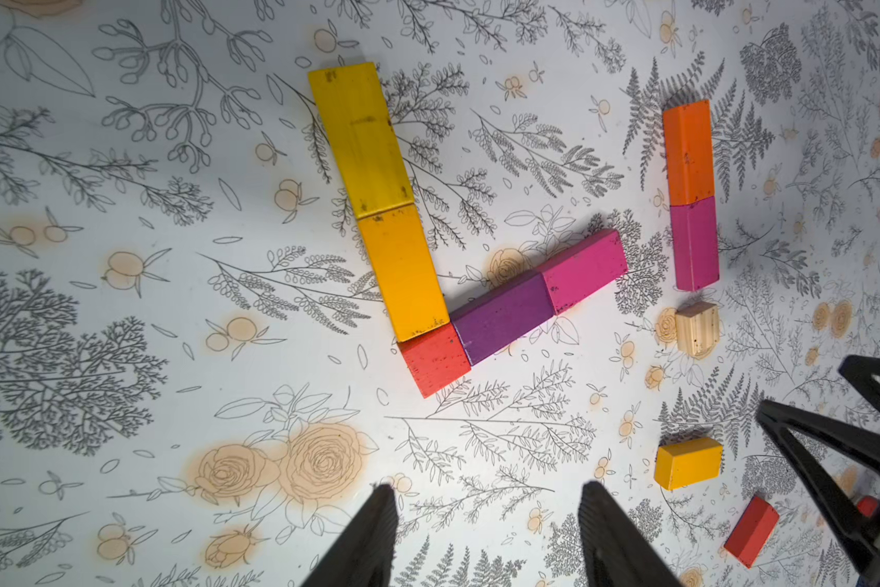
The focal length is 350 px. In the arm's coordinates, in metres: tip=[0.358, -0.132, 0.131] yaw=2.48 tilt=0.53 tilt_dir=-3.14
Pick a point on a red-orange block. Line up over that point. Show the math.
Red-orange block: at (435, 357)
Going straight down, the gripper lands at: (399, 368)
Error right in the picture ≈ 0.017 m
Error up in the picture ≈ 0.008 m
Picture right, in the arm's axes = (cos(yaw), sin(yaw)) = (cos(2.48), sin(2.48)) = (-0.789, 0.614)
Picture up, in the arm's axes = (-sin(yaw), cos(yaw)) = (-0.614, -0.789)
Move = error right × picture right + error up × picture up = 0.017 × (-0.789, 0.614) + 0.008 × (-0.614, -0.789) = (-0.018, 0.004) m
New position = tip + move = (0.358, -0.132) + (-0.018, 0.004) = (0.340, -0.128) m
Distance to move = √((-0.018)² + 0.004²) = 0.018 m
Lined up before moving (within 0.02 m)? 0.018 < 0.02, so yes
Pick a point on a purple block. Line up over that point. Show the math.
Purple block: at (515, 307)
Going straight down, the gripper lands at: (399, 368)
Error right in the picture ≈ 0.064 m
Error up in the picture ≈ 0.030 m
Picture right, in the arm's axes = (cos(yaw), sin(yaw)) = (cos(2.48), sin(2.48)) = (-0.789, 0.614)
Picture up, in the arm's axes = (-sin(yaw), cos(yaw)) = (-0.614, -0.789)
Move = error right × picture right + error up × picture up = 0.064 × (-0.789, 0.614) + 0.030 × (-0.614, -0.789) = (-0.069, 0.016) m
New position = tip + move = (0.358, -0.132) + (-0.069, 0.016) = (0.289, -0.116) m
Distance to move = √((-0.069)² + 0.016²) = 0.071 m
Lined up before moving (within 0.02 m)? 0.071 ≥ 0.02, so no
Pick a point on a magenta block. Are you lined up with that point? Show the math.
Magenta block: at (695, 218)
Going straight down, the gripper lands at: (399, 368)
Error right in the picture ≈ 0.205 m
Error up in the picture ≈ 0.081 m
Picture right, in the arm's axes = (cos(yaw), sin(yaw)) = (cos(2.48), sin(2.48)) = (-0.789, 0.614)
Picture up, in the arm's axes = (-sin(yaw), cos(yaw)) = (-0.614, -0.789)
Move = error right × picture right + error up × picture up = 0.205 × (-0.789, 0.614) + 0.081 × (-0.614, -0.789) = (-0.211, 0.062) m
New position = tip + move = (0.358, -0.132) + (-0.211, 0.062) = (0.147, -0.070) m
Distance to move = √((-0.211)² + 0.062²) = 0.220 m
Lined up (within 0.02 m)? 0.220 ≥ 0.02, so no
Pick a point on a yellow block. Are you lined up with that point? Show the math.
Yellow block: at (349, 97)
Going straight down, the gripper lands at: (399, 368)
Error right in the picture ≈ -0.021 m
Error up in the picture ≈ 0.124 m
Picture right, in the arm's axes = (cos(yaw), sin(yaw)) = (cos(2.48), sin(2.48)) = (-0.789, 0.614)
Picture up, in the arm's axes = (-sin(yaw), cos(yaw)) = (-0.614, -0.789)
Move = error right × picture right + error up × picture up = -0.021 × (-0.789, 0.614) + 0.124 × (-0.614, -0.789) = (-0.060, -0.111) m
New position = tip + move = (0.358, -0.132) + (-0.060, -0.111) = (0.298, -0.243) m
Distance to move = √((-0.060)² + (-0.111)²) = 0.126 m
Lined up (within 0.02 m)? 0.126 ≥ 0.02, so no
